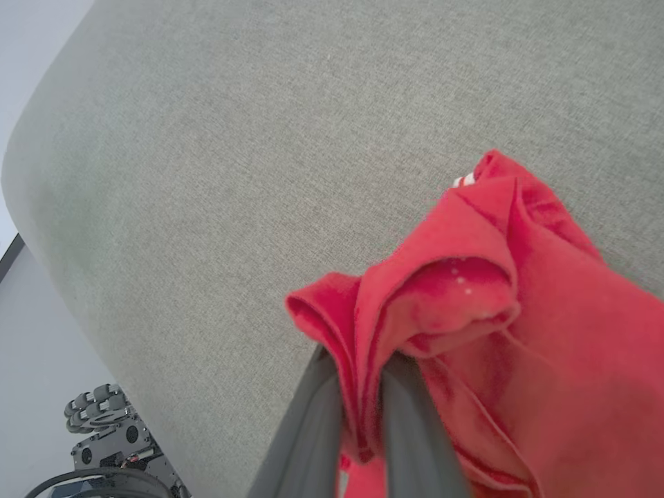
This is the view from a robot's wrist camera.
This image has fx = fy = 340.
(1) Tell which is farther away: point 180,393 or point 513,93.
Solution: Point 180,393 is deeper.
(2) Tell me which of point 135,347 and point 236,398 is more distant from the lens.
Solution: Point 135,347, it's more distant.
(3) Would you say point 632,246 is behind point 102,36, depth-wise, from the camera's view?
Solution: No
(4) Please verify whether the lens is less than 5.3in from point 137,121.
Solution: No
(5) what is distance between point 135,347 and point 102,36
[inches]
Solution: About 13.6in.
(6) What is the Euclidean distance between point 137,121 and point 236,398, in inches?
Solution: Approximately 9.7in.
